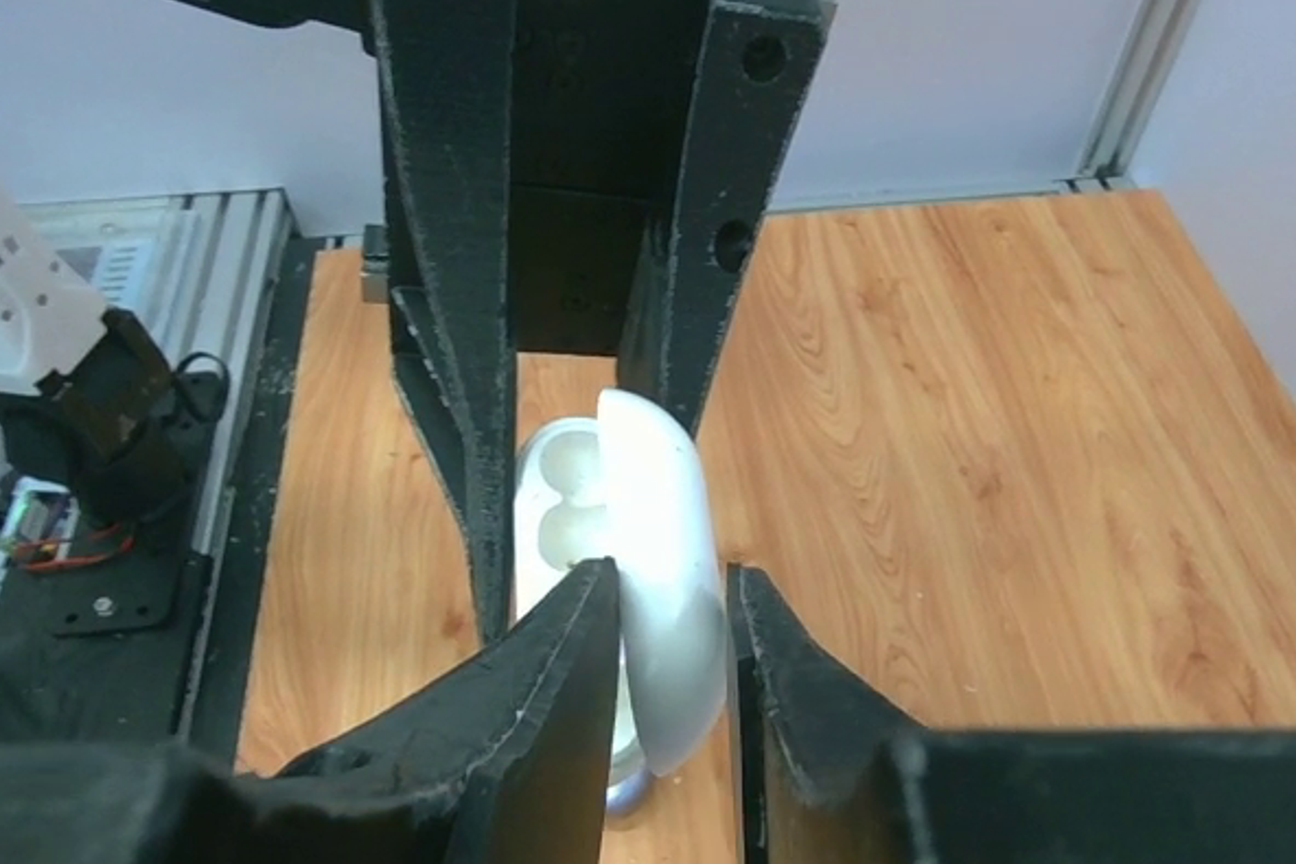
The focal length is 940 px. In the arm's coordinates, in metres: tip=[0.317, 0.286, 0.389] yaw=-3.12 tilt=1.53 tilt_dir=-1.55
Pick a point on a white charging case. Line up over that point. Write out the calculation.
White charging case: pixel (611, 475)
Where the gripper would land: (671, 589)
Gap right in the image: about -0.010 m
Gap up in the image: about 0.009 m
Image right, in the arm's axes = (cos(yaw), sin(yaw)) = (cos(-3.12), sin(-3.12)) = (-1.000, -0.022)
Image up, in the arm's axes = (-sin(yaw), cos(yaw)) = (0.022, -1.000)
Move = gap right * image right + gap up * image up = -0.010 * (-1.000, -0.022) + 0.009 * (0.022, -1.000) = (0.010, -0.009) m
Target = tip + move = (0.317, 0.286) + (0.010, -0.009) = (0.327, 0.277) m
Length of the move = sqrt(0.010^2 + (-0.009)^2) = 0.013 m
Lined up to begin with (within 0.02 m)? 0.013 < 0.02, so yes
